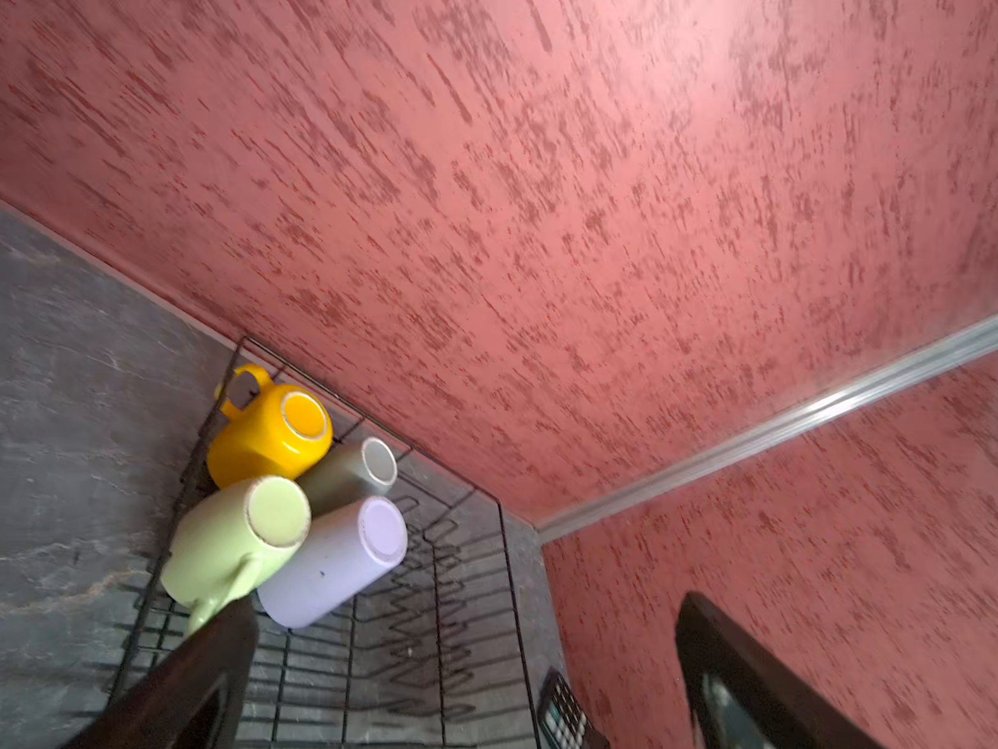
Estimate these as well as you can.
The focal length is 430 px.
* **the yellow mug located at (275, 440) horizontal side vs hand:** Left.
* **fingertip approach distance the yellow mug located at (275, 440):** 258 mm.
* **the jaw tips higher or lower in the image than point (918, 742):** Higher.
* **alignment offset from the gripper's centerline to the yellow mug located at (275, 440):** Left 167 mm, down 131 mm.
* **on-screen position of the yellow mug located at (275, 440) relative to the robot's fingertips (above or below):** Above.
